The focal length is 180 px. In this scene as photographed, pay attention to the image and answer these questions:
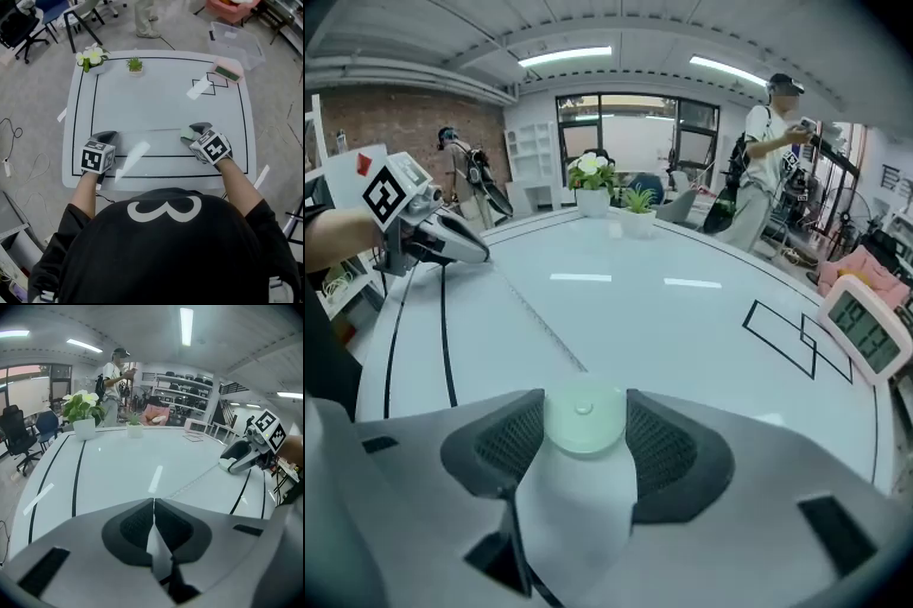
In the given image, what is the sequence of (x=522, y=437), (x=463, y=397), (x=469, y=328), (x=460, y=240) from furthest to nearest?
(x=460, y=240) > (x=469, y=328) > (x=463, y=397) > (x=522, y=437)

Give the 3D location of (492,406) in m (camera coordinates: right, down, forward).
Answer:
(-0.056, 0.052, 0.070)

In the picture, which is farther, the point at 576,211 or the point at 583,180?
the point at 576,211

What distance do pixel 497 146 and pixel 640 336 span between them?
4.45 metres

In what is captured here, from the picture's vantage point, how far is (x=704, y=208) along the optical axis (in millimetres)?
1731

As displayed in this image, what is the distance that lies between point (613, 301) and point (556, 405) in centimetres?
12.1

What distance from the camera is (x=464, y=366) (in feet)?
0.40

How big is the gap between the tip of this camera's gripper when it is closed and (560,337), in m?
0.06

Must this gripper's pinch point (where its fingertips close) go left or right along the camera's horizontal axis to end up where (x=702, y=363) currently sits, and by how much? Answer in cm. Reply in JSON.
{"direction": "right", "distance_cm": 10.1}

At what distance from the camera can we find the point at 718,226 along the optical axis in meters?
1.27

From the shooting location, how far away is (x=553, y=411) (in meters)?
0.10

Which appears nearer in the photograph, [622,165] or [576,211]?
[576,211]

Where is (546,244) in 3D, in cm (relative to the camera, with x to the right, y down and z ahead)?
(-11.3, -11.2, 30.8)

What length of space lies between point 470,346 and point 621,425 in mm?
148

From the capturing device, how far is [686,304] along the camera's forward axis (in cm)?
19.6

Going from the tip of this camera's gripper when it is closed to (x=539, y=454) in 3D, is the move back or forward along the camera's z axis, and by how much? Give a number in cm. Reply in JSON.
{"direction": "back", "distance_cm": 2.0}

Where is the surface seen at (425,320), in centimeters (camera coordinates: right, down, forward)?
(-22.4, 2.0, 15.4)

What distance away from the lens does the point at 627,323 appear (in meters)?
0.17

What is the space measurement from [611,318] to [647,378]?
0.217 feet

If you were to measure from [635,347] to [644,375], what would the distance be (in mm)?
27

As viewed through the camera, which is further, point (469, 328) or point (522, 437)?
point (469, 328)

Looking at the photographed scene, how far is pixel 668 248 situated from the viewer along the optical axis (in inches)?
11.89

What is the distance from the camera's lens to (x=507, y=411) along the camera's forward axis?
7.0 centimetres

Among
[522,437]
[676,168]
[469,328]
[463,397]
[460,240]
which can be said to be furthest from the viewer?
[676,168]

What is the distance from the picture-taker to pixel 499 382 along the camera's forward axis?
0.382 feet

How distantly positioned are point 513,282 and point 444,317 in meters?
0.10

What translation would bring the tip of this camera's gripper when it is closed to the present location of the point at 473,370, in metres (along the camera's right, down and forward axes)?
(-0.091, 0.004, 0.016)
